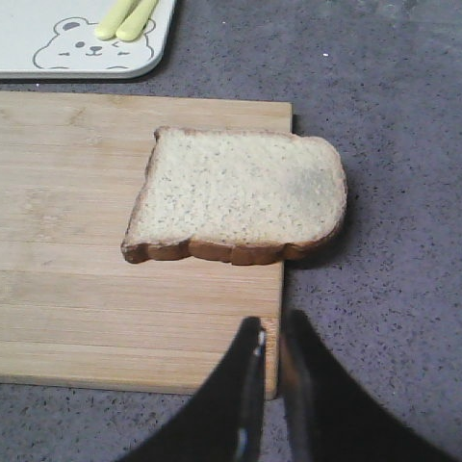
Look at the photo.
Someone directly in front of the camera, looking back at it, wants to face the bear drawing. Should they turn left or right?
right
If the gripper and the bear drawing were listed in the camera's left-to-right order, would the bear drawing come last?
no
Is the right half of the image free of the part of the cutting board near (61, 313)?
yes
